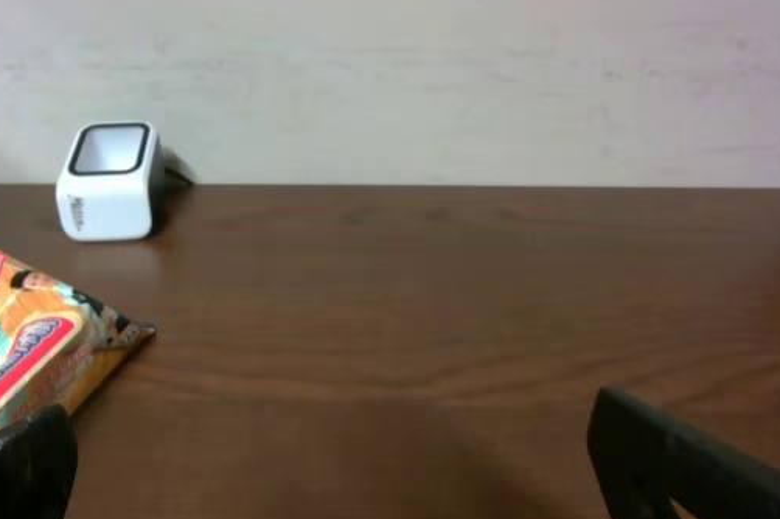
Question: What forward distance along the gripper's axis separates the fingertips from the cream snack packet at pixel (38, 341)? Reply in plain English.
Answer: Moving straight along its axis, the tool tip reaches the level of the cream snack packet at pixel (38, 341) after 6.6 inches.

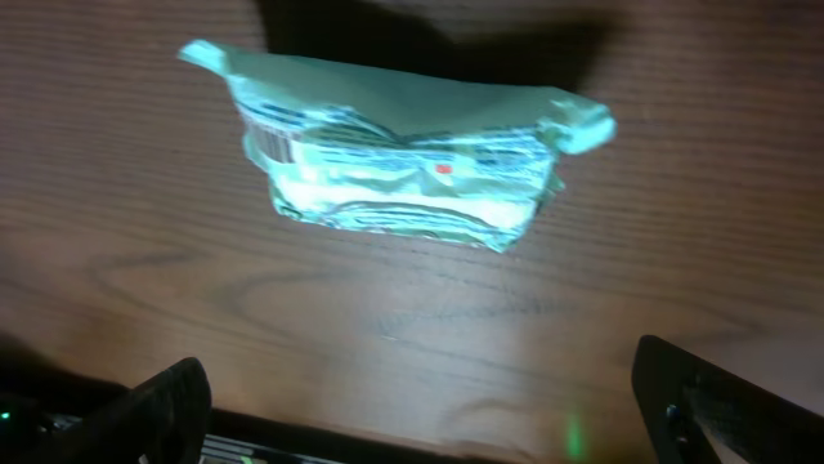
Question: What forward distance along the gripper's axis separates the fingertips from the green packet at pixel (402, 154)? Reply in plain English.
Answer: Moving straight along its axis, the tool tip reaches the level of the green packet at pixel (402, 154) after 2.0 inches.

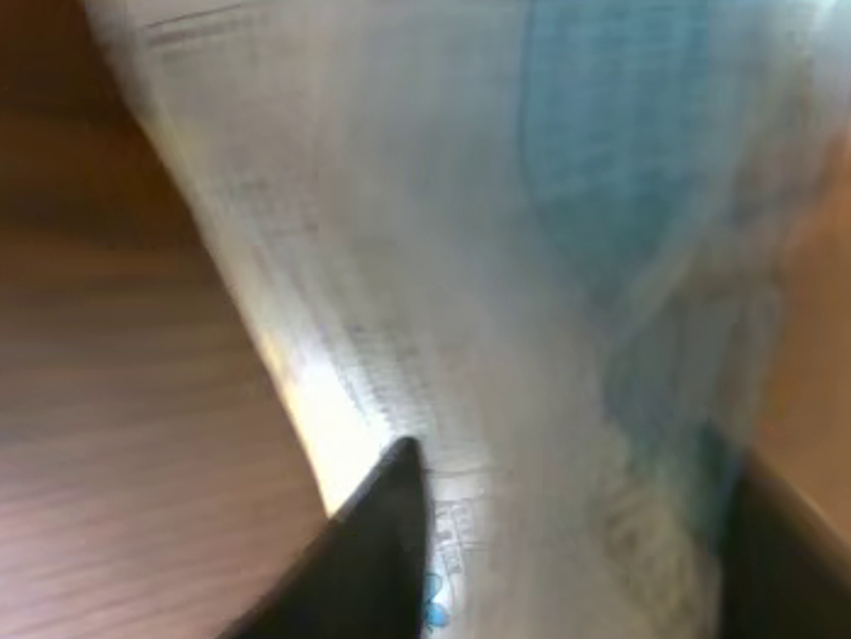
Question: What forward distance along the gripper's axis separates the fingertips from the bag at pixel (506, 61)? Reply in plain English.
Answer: Moving straight along its axis, the tool tip reaches the level of the bag at pixel (506, 61) after 3.7 inches.

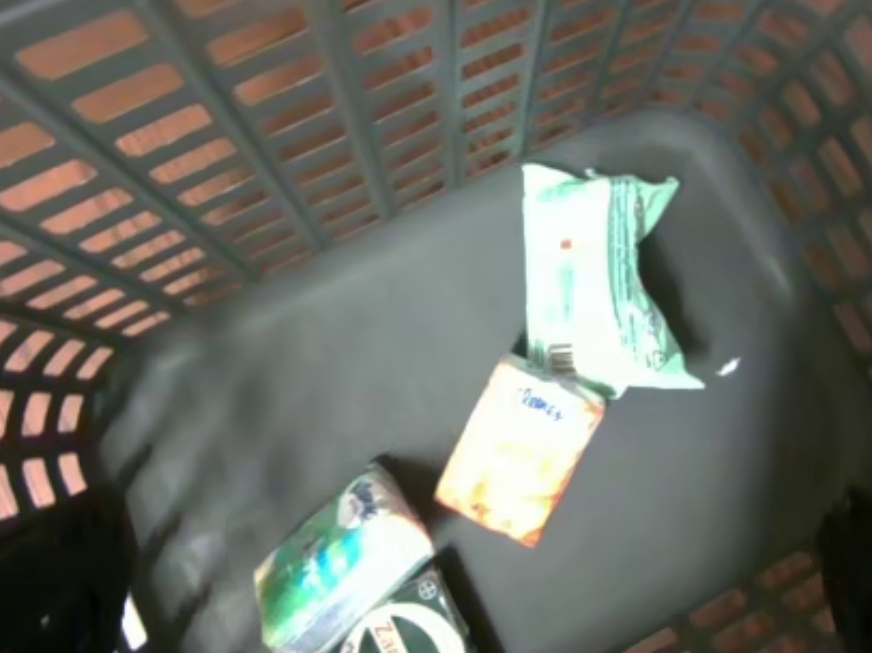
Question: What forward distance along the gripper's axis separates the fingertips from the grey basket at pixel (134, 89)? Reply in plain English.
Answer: Moving straight along its axis, the tool tip reaches the level of the grey basket at pixel (134, 89) after 4.3 inches.

